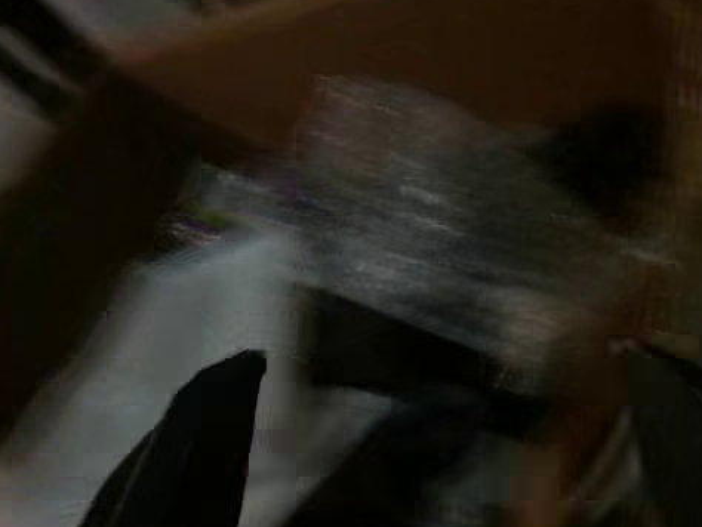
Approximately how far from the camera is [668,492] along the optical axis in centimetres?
8.7

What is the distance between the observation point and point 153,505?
70 mm

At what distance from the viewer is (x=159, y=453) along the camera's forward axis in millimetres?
78

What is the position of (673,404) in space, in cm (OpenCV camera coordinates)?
(5.0, 2.2, 8.9)

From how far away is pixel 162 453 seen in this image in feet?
0.256

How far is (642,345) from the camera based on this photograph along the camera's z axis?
0.341 ft

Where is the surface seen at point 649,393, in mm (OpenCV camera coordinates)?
(51, 22, 98)

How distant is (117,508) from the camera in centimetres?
7.1

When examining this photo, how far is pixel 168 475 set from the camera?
0.074 m

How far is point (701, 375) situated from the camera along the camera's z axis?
88 mm

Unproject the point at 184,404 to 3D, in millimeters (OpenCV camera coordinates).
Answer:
(-24, 20, 87)

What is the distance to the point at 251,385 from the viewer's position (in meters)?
0.102
